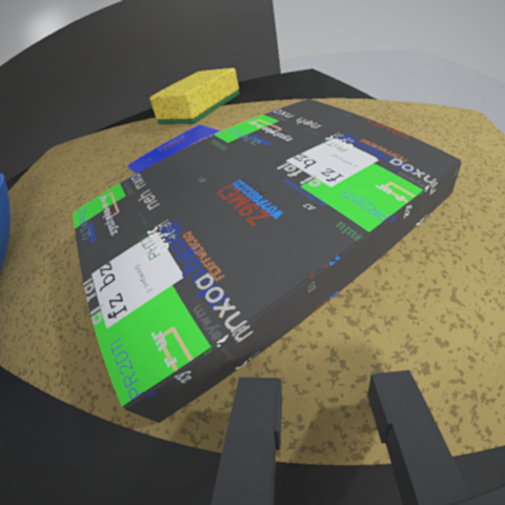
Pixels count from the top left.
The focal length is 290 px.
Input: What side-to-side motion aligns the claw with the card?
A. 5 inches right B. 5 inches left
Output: B. 5 inches left
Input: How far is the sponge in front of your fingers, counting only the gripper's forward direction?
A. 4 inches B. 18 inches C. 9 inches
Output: C. 9 inches
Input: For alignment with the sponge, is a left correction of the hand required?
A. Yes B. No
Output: A. Yes
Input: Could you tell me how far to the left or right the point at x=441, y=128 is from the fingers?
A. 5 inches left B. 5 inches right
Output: B. 5 inches right
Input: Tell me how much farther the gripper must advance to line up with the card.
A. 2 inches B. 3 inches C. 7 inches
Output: C. 7 inches
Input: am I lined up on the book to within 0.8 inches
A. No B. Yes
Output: A. No
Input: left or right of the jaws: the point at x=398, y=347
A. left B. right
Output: B. right
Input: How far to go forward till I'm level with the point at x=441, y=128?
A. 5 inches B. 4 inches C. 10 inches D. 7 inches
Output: D. 7 inches
